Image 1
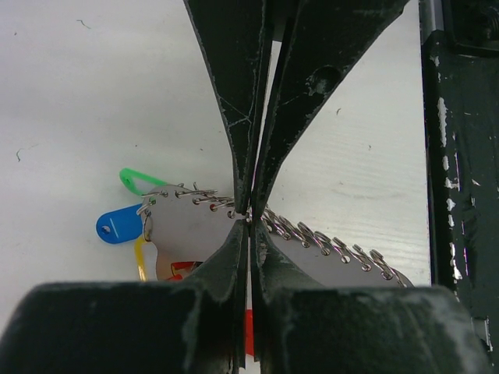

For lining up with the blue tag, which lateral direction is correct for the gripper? left
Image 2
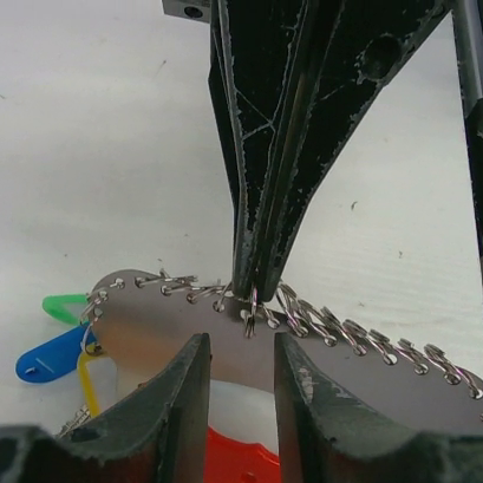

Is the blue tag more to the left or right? left
